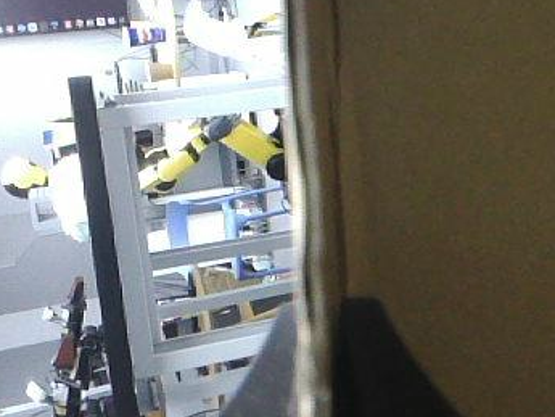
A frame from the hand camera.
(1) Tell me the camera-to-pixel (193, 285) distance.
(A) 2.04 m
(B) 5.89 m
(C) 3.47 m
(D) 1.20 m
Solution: C
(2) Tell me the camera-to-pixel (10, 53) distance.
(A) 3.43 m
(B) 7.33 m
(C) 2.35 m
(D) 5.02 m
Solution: D
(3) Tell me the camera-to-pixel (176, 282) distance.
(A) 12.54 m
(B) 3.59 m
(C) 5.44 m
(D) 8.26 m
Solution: B
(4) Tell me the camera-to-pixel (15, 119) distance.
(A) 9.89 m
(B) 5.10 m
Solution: B
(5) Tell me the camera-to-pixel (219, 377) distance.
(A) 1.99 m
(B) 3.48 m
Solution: A
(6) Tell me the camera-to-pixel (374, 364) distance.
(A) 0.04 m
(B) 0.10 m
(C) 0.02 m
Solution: B
